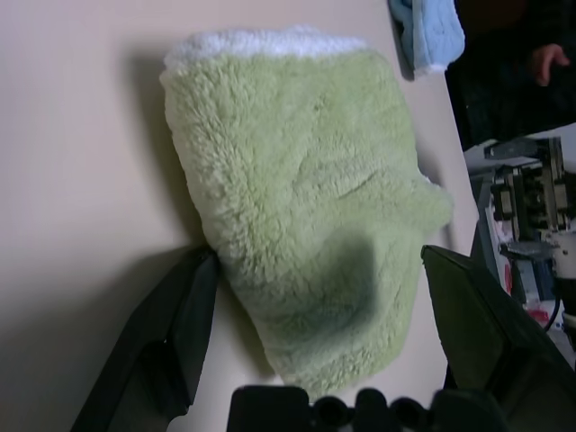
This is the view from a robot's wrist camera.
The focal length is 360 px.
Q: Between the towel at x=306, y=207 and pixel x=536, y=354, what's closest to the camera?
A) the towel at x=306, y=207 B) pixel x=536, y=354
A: B
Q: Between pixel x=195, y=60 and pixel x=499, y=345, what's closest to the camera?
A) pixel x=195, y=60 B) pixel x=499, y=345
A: B
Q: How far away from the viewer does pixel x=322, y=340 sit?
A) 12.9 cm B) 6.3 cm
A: A
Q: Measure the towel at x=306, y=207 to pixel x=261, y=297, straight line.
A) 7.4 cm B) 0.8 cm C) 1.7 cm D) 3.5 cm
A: D
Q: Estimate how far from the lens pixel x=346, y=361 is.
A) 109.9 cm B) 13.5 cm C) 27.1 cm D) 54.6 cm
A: B
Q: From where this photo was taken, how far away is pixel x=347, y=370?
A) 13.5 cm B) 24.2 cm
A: A
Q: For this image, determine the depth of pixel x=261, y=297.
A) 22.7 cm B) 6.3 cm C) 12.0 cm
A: C
